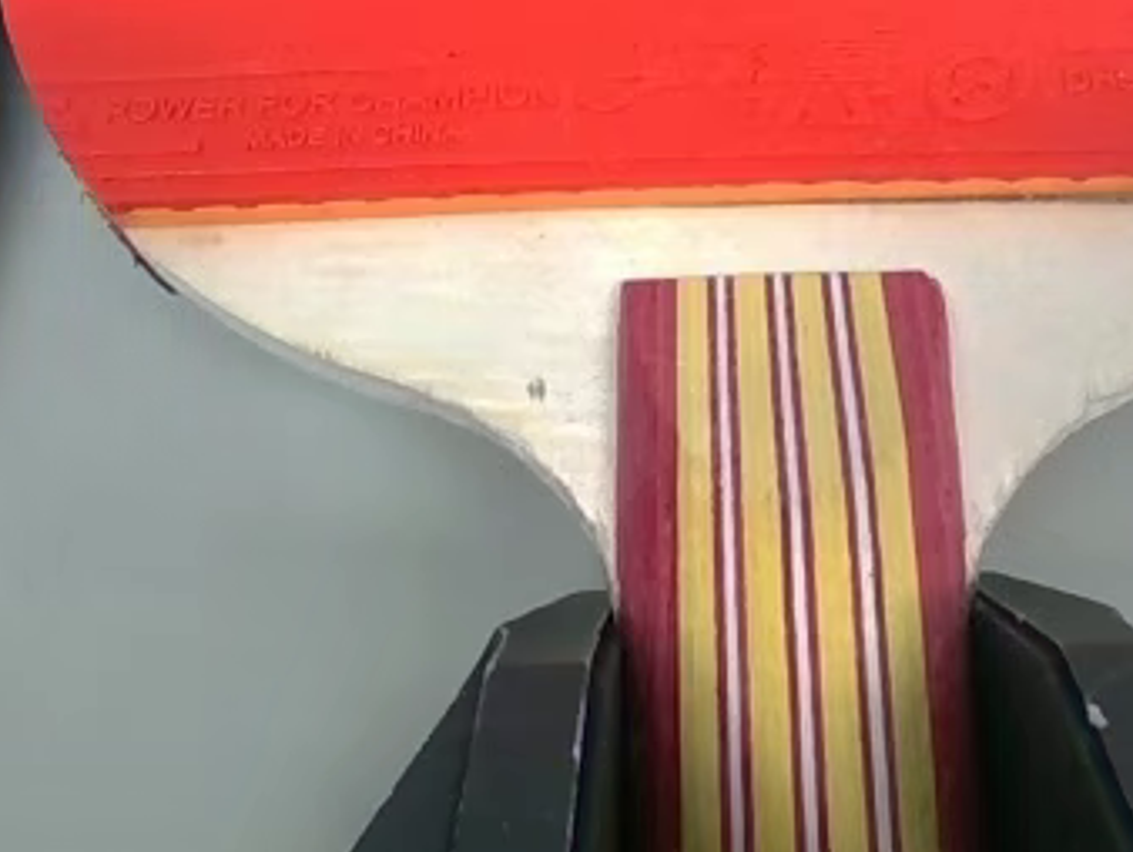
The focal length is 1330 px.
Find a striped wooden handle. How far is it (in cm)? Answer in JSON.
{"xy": [792, 571], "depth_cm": 8.9}
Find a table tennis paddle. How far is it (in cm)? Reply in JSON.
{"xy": [772, 88], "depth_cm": 11.2}
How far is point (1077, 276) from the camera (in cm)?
10.6
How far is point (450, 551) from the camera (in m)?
0.122
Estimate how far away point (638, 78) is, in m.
0.113
